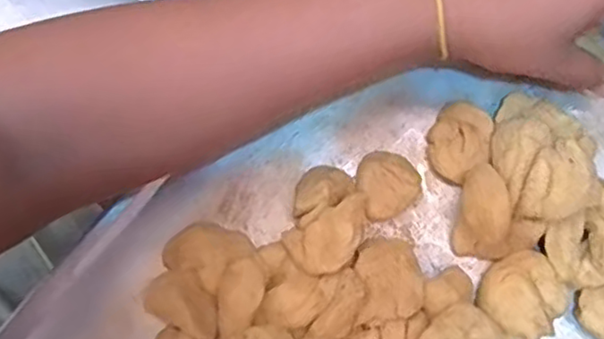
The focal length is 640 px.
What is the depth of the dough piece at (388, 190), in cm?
36.8
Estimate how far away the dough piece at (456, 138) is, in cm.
37.3
